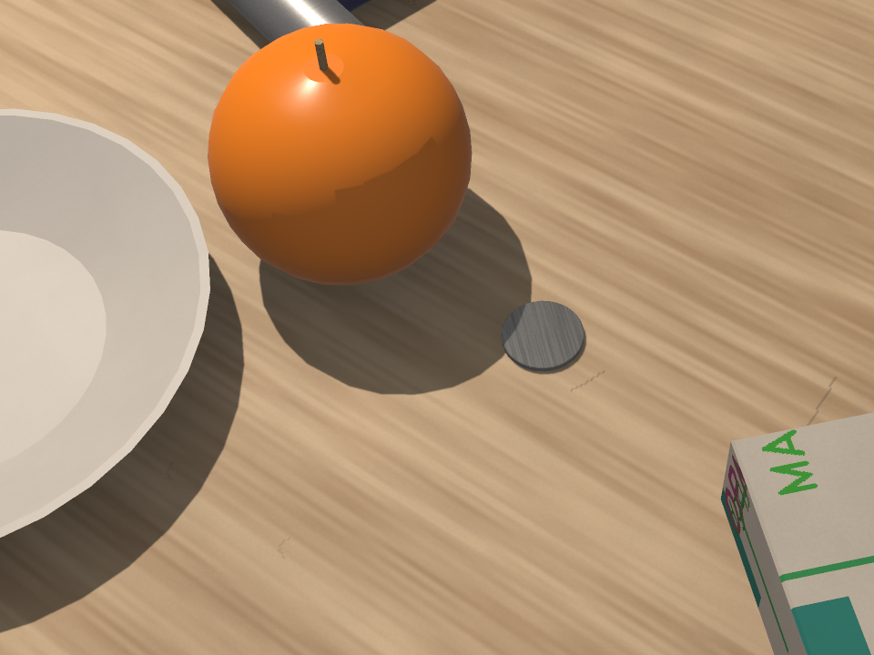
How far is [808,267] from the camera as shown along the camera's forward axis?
17.83 inches

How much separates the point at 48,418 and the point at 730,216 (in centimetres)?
22.3

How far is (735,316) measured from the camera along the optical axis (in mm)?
444

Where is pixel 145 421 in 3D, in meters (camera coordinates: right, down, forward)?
(-0.083, 0.027, 0.411)

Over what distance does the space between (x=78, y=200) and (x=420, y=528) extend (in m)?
0.164

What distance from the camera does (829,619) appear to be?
0.350 metres

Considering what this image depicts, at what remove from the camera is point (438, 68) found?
0.438 metres

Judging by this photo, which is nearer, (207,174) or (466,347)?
(466,347)

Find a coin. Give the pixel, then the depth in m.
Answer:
(543, 336), 0.443 m

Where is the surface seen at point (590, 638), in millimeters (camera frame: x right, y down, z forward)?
(41, 83, 388)

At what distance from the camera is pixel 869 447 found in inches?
14.84

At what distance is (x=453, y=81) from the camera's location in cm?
51.1

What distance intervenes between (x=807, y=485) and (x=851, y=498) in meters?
0.011

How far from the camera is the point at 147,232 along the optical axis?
0.461 m

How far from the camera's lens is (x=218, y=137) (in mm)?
426

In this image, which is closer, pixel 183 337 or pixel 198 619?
pixel 198 619

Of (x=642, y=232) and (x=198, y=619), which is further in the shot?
(x=642, y=232)
